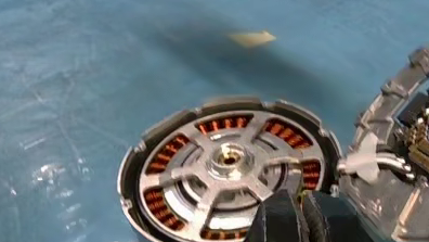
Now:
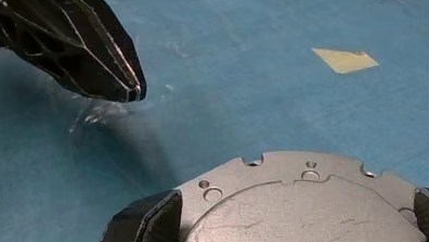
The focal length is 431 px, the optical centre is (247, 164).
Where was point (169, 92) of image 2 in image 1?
[127, 79]
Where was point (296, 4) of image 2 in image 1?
[211, 5]
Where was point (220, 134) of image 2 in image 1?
[169, 99]
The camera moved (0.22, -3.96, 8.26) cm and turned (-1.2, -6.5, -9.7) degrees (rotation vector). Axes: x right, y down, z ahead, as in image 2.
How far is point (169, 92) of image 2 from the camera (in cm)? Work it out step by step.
In image 1: (127, 79)
Lens distortion: small
Corrected for the turn = (127, 79) rotated by (1.2, 6.5, 9.7) degrees = (194, 57)
Parallax in y = 57 - 92 = -35 px
Pixels from centre = 57 - 164 = -107 px
Depth = (focal length * move down - pixels from centre * move ahead) / parallax = (431 * (-3.96) - (-107) * 8.26) / (-35) = (-1706.76 - (-883.82)) / (-35) = -822.94 / (-35) = 23.5 cm
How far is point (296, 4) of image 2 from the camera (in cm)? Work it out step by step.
In image 1: (211, 5)
Lens distortion: small
Corrected for the turn = (211, 5) rotated by (1.2, 6.5, 9.7) degrees = (288, -5)
Parallax in y = -5 - 4 = -9 px, too small to triangulate
Depth by eye: about 29.0 cm
